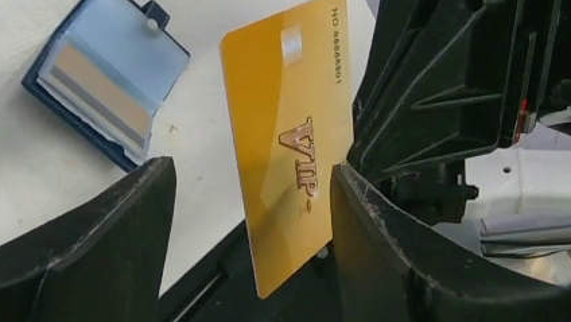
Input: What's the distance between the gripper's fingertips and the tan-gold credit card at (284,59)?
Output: 33 millimetres away.
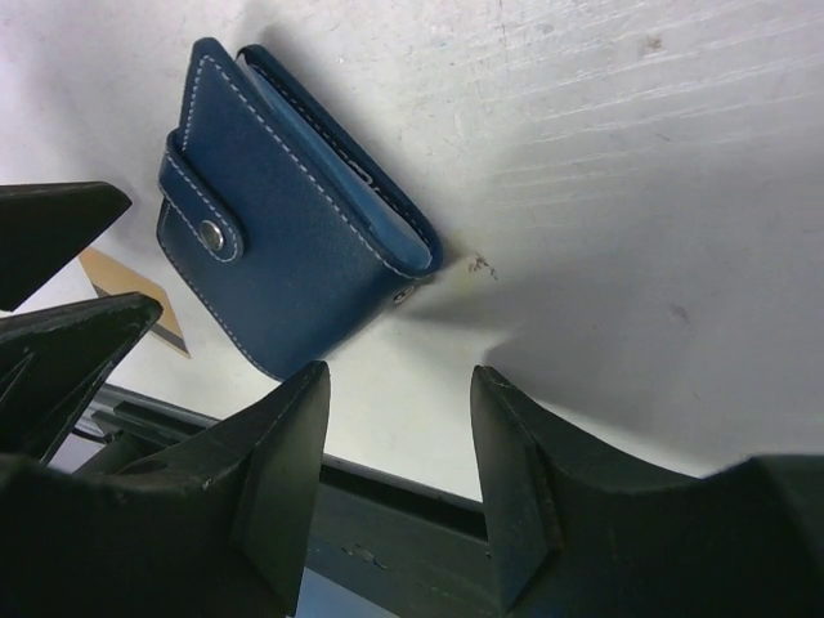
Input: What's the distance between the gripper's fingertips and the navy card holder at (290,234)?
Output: 50 millimetres away.
